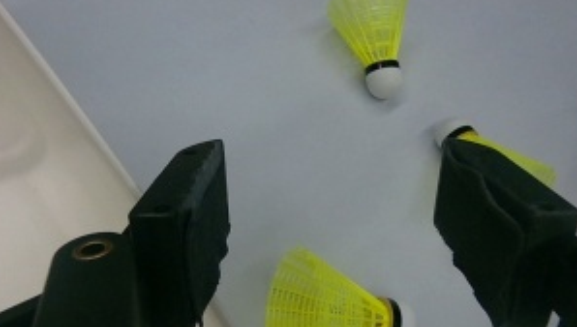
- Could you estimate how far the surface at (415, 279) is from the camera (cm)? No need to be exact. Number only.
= 26
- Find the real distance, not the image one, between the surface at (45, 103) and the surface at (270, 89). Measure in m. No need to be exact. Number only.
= 0.15
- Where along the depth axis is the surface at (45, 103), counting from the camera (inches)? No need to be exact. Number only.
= 11
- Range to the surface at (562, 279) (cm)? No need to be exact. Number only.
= 7
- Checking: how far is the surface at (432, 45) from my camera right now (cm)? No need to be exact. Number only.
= 37
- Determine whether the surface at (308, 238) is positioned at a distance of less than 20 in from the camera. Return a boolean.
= true
